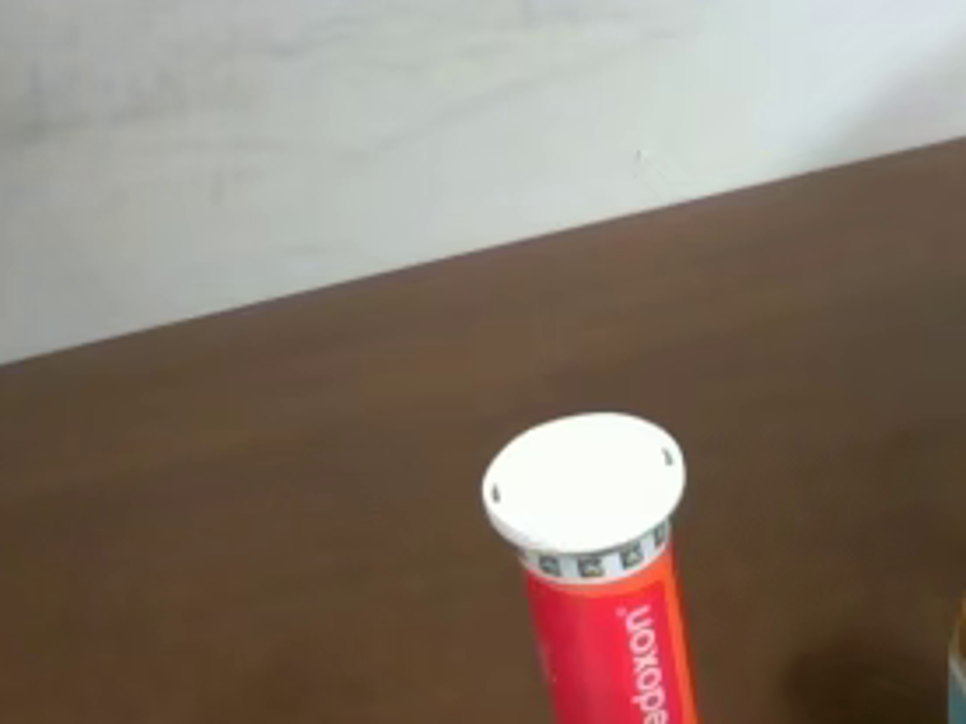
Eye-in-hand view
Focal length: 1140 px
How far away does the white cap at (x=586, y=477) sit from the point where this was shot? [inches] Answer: 7.2 in.
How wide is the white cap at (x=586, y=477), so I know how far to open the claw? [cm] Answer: 3.2 cm.
